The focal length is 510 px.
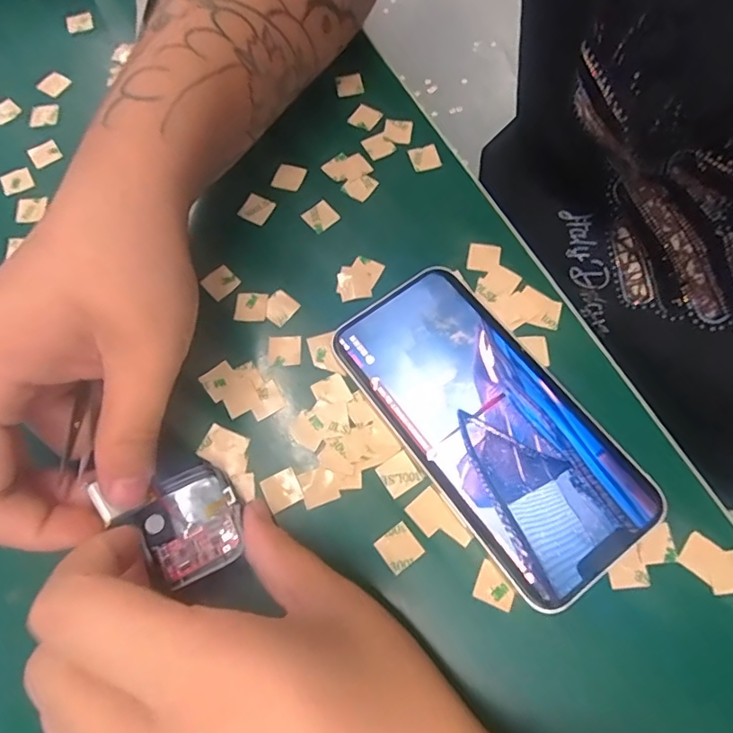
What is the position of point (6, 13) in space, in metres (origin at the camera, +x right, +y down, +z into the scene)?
(-0.244, -0.240, 0.346)

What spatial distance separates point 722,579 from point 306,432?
17.6 cm

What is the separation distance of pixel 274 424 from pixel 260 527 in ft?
0.159

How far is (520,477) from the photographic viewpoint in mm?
207

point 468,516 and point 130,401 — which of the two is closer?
point 130,401

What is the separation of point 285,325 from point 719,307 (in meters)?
0.186

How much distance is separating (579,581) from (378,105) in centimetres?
26.4

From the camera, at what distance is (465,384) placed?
0.223 m

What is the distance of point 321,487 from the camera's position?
216 mm

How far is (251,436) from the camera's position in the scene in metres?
0.225

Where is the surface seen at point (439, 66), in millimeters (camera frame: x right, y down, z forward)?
(186, -765, 1298)

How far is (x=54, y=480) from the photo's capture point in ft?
0.620

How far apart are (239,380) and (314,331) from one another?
4.2cm

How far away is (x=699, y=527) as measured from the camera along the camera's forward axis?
20.8cm

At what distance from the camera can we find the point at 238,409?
23.0cm

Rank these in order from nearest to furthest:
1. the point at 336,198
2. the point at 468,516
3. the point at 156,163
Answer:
the point at 156,163
the point at 468,516
the point at 336,198

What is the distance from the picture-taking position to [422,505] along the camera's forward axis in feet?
0.698

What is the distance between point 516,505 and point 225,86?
20.9 cm

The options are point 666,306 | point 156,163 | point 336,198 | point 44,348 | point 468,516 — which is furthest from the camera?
point 336,198

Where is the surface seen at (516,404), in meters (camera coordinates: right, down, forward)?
(0.065, 0.016, 0.219)

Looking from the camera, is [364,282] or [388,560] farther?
[364,282]

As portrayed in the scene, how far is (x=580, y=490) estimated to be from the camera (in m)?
0.205
